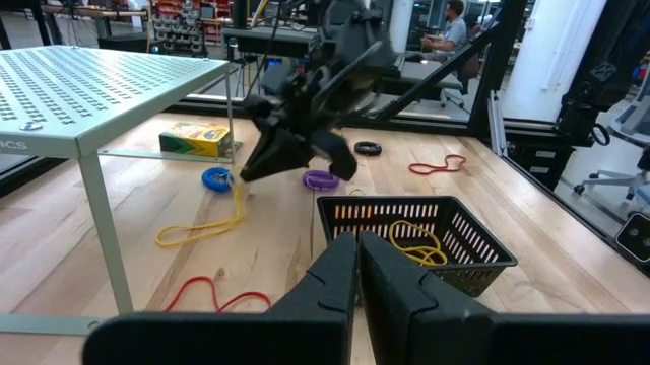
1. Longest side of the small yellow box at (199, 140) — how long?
Approx. 11.2cm.
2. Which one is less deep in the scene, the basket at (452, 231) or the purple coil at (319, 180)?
The basket.
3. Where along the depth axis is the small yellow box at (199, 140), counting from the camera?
Approx. 52.8cm.
